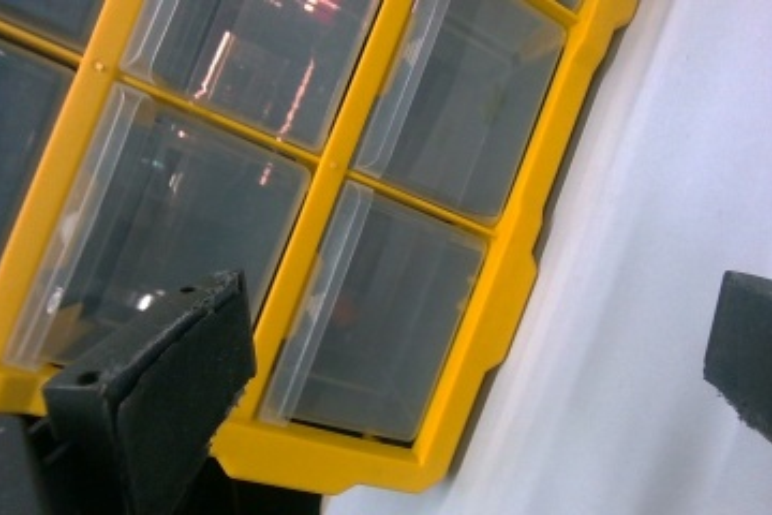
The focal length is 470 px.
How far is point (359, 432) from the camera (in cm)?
23.0
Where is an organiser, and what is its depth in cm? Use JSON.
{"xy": [24, 82], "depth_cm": 17.6}
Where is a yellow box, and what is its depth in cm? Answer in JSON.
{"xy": [412, 101], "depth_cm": 21.9}
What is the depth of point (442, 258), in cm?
23.9
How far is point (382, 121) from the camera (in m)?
0.213
